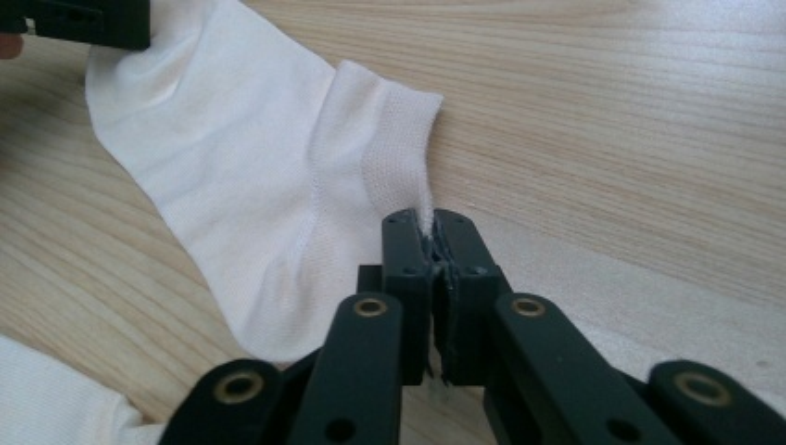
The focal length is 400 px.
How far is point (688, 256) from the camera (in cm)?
10.0
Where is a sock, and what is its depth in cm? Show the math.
Position in the image: (269, 143)
Endpoints: (166, 222), (376, 77)
Size in the image = sqrt((376 - 166)**2 + (222 - 77)**2) = 255 px
Real size ~ 8.9 cm
Distance = focal length * real size / size in the image = 400 * 8.9 / 255 = 14.0 cm
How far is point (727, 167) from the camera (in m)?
0.107
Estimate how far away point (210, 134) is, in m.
0.154
